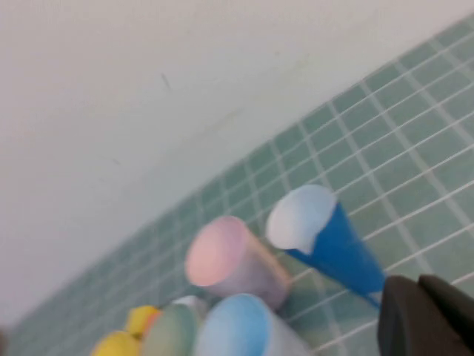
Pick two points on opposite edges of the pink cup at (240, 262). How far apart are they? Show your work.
Physical size ≈ 10.8 cm
Edge pixels: (193, 241), (289, 285)
Apparent size = sqrt((289 - 193)^2 + (285 - 241)^2) = 106 px
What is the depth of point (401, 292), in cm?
10.2
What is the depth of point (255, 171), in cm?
59.0
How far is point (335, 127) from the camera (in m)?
0.545
